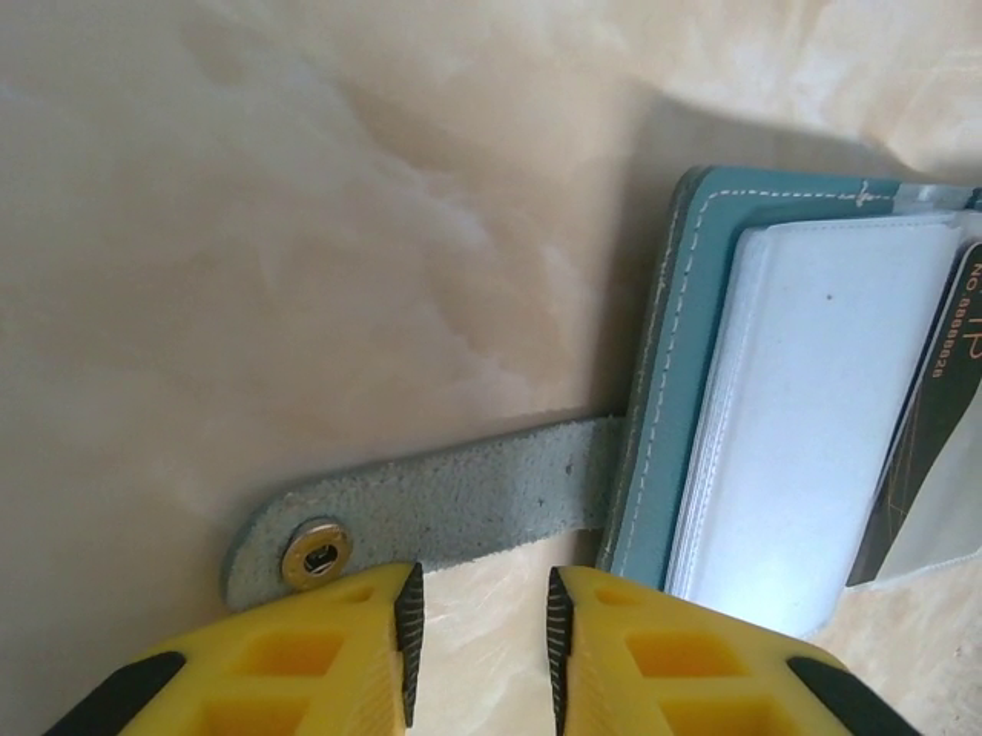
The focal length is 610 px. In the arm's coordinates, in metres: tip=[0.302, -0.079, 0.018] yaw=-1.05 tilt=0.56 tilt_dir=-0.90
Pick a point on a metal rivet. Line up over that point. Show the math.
Metal rivet: at (318, 551)
Where the gripper would land: (464, 569)
Error right in the picture ≈ -0.023 m
Error up in the picture ≈ 0.014 m
Picture right, in the arm's axes = (cos(yaw), sin(yaw)) = (cos(-1.05), sin(-1.05)) = (0.498, -0.867)
Picture up, in the arm's axes = (-sin(yaw), cos(yaw)) = (0.867, 0.498)
Move = error right × picture right + error up × picture up = -0.023 × (0.498, -0.867) + 0.014 × (0.867, 0.498) = (0.001, 0.027) m
Target = tip + move = (0.302, -0.079) + (0.001, 0.027) = (0.303, -0.052) m
Length of the move = √(0.001² + 0.027²) = 0.027 m
Lined up to begin with (within 0.02 m)? 0.027 ≥ 0.02, so no
